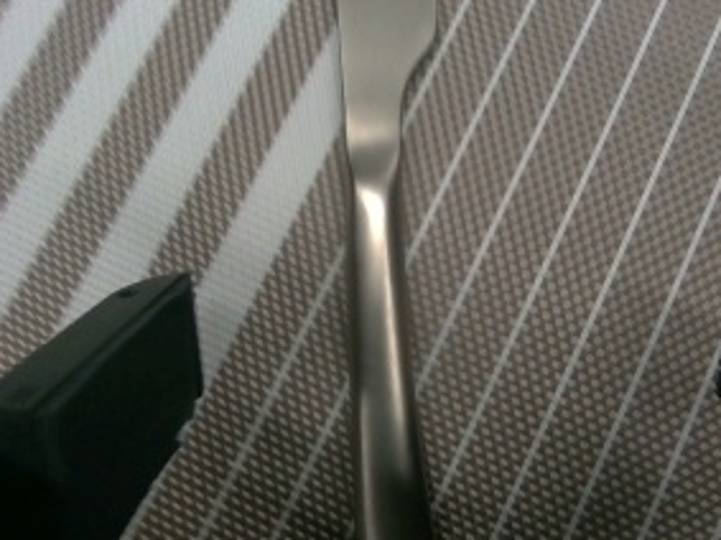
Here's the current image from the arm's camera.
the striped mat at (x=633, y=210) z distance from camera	109 mm
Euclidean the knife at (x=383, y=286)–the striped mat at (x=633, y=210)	53 mm
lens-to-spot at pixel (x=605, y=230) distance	109 mm
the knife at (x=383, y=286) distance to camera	110 mm
